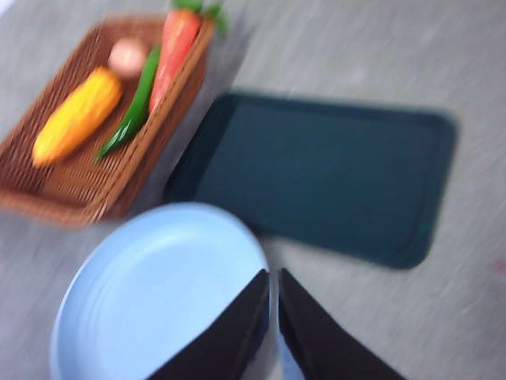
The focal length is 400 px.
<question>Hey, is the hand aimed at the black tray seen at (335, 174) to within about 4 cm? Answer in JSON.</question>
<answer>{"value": false}</answer>
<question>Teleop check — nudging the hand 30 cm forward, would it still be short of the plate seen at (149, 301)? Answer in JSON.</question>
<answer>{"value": false}</answer>
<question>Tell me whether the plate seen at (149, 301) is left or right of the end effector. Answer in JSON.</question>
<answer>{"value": "left"}</answer>
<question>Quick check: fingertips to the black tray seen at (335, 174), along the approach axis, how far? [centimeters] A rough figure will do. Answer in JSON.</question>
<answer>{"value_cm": 25}</answer>
